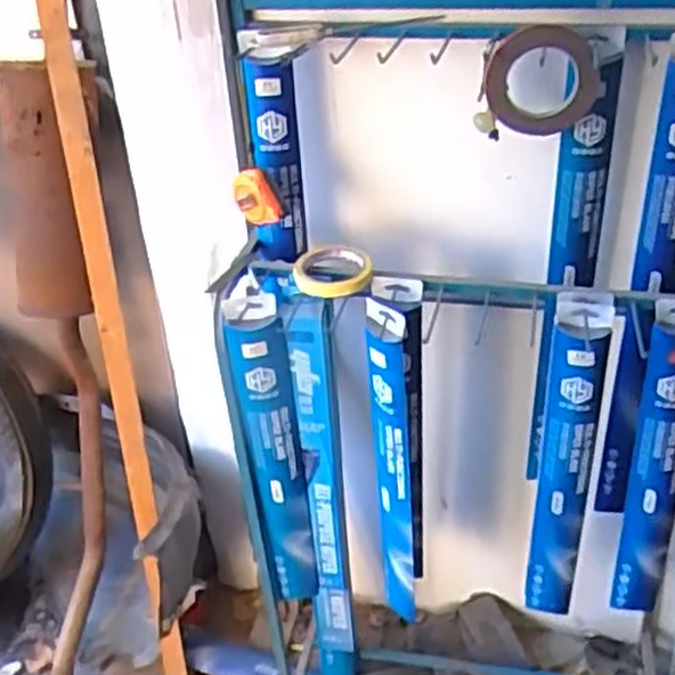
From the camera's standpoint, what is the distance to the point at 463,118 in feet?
3.314

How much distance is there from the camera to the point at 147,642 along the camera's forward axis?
5.221ft

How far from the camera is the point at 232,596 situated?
1.745m

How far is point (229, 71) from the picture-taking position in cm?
103.3

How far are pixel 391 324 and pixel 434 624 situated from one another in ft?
2.687

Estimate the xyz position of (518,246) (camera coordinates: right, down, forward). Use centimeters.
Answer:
(23.8, -11.9, 114.1)

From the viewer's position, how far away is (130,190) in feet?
4.476

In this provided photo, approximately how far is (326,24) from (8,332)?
98.2 cm

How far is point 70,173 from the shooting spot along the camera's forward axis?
123.8 cm

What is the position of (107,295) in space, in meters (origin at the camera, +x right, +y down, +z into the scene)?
(-0.345, -0.063, 1.314)

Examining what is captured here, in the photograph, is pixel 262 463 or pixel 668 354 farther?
pixel 262 463

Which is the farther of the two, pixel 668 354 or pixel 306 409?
pixel 306 409

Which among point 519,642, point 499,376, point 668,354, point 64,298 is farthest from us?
point 519,642

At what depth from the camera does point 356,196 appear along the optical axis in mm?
1170

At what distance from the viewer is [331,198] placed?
1188 mm

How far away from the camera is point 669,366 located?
1.019 metres

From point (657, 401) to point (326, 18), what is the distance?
2.000 feet

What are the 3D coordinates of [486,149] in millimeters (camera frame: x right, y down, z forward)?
(181, -228, 1048)

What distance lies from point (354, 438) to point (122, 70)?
2.287ft

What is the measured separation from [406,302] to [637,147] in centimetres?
32.9

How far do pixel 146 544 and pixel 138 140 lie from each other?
58.5 centimetres

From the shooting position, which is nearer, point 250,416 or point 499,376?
point 250,416

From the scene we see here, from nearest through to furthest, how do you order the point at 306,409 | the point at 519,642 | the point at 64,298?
1. the point at 306,409
2. the point at 64,298
3. the point at 519,642
